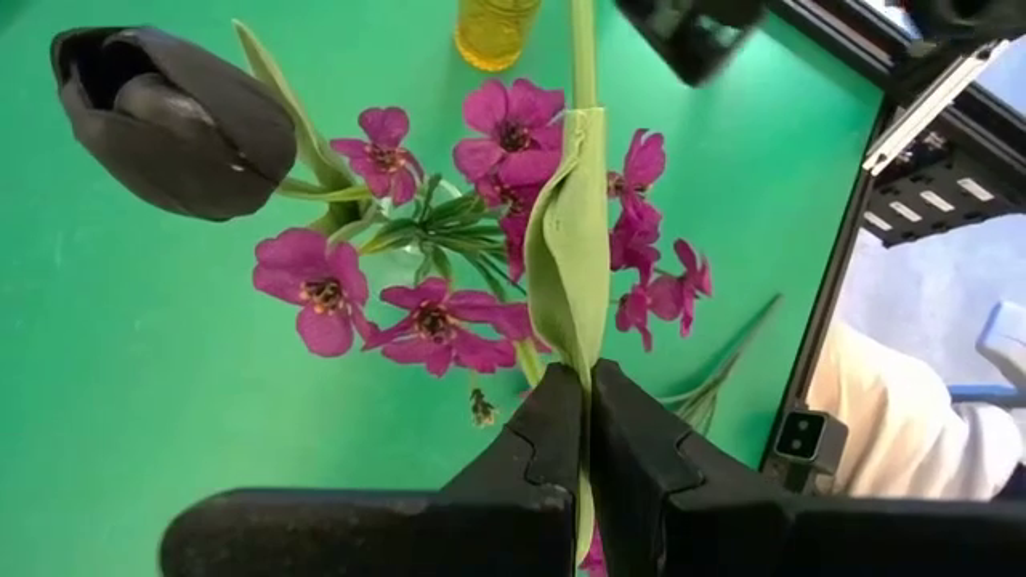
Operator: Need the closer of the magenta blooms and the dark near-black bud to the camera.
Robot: dark near-black bud
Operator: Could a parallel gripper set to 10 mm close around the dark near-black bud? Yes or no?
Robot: no
